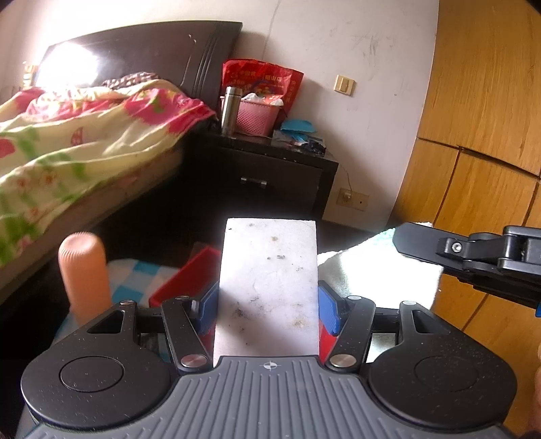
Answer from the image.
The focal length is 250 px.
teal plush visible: false
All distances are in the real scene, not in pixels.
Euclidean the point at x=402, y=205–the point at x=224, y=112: 94.1 cm
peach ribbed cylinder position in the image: x=85, y=274
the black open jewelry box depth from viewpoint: black open jewelry box not visible
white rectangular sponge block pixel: x=269, y=287
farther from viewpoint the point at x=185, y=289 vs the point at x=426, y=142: the point at x=426, y=142
